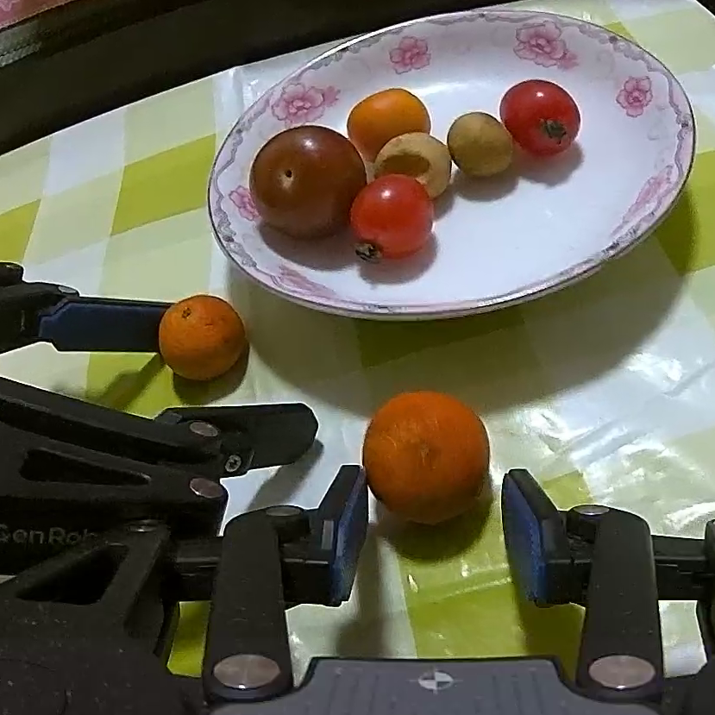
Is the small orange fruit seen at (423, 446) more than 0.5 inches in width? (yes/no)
yes

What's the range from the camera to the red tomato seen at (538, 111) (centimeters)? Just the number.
22.6

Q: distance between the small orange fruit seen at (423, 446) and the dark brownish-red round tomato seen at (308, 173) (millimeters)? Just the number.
111

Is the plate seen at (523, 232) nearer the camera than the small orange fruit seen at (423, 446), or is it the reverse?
small orange fruit

